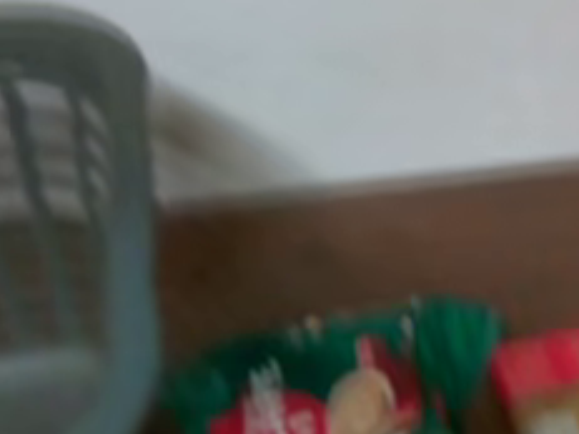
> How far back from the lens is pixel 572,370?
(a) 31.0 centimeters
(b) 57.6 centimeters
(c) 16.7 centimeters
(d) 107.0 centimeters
b
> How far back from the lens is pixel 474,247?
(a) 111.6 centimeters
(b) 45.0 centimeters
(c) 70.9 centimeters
c
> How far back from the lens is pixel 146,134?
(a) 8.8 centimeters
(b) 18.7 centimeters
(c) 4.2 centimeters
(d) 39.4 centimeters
d
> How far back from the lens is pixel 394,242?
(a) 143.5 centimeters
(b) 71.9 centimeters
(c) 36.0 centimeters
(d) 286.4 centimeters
b
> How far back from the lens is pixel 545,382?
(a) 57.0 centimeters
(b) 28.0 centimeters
a
